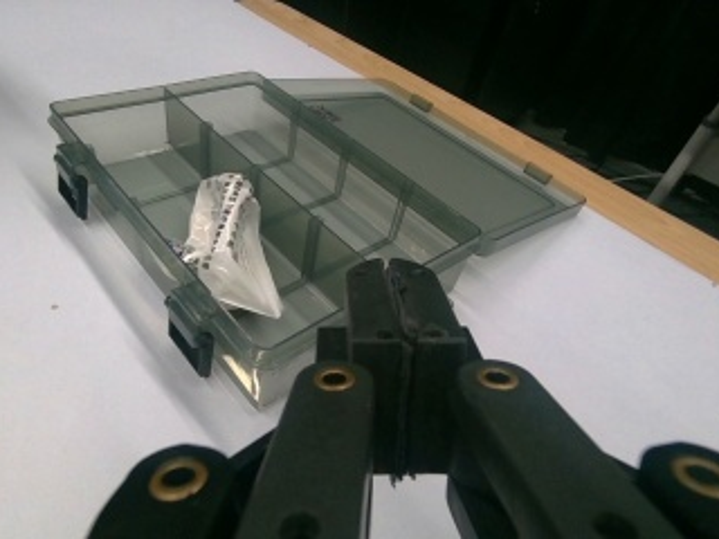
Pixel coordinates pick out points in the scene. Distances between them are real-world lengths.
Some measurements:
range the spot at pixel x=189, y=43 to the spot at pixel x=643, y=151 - 1896mm
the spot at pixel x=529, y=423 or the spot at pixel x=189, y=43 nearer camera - The spot at pixel x=529, y=423
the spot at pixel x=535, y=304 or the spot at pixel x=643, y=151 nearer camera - The spot at pixel x=535, y=304
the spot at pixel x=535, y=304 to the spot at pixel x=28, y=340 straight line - 244mm
